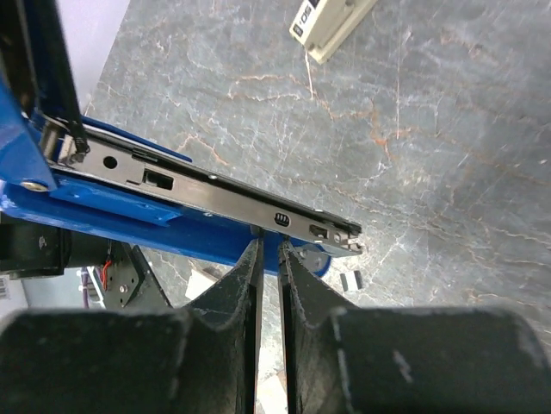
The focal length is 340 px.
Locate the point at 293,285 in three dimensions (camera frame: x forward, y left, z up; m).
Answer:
(0.095, -0.005, -0.022)

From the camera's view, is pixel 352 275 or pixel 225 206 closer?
pixel 225 206

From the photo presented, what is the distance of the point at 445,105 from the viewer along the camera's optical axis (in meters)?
0.238

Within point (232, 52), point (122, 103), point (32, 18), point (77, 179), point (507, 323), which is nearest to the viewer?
point (507, 323)

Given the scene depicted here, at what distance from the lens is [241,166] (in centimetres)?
35.4

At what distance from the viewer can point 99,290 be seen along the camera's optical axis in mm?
522

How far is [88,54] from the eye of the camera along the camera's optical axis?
597mm

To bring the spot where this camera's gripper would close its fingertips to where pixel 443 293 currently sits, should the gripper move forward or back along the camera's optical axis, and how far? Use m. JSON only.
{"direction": "forward", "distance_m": 0.083}

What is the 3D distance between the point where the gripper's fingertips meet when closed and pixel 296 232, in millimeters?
15

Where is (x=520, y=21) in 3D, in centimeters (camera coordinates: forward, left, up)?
(21.4, -15.8, 11.9)

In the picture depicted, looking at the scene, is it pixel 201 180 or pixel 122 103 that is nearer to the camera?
pixel 201 180

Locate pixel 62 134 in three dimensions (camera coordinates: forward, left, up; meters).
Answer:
(0.102, 0.065, 0.022)

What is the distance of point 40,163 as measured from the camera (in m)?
0.096

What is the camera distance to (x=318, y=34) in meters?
0.278

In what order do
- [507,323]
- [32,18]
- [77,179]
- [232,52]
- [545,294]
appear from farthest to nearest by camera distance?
[232,52], [545,294], [77,179], [32,18], [507,323]

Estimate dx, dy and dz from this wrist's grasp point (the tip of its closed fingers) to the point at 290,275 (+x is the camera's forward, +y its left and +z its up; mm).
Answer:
(-47, -7, -3)

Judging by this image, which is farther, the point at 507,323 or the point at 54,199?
the point at 54,199

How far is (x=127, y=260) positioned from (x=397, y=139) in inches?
14.85

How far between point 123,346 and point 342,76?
296mm

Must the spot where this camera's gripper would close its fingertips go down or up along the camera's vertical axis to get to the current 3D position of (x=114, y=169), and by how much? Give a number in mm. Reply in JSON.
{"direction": "up", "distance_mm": 31}

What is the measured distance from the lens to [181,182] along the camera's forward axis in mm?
124

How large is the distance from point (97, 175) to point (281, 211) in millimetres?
73

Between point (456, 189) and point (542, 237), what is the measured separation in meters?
0.056

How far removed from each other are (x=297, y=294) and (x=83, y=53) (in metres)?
0.680

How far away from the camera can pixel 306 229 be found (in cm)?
15.7

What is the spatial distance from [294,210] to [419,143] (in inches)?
5.63

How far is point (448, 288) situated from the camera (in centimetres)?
23.1
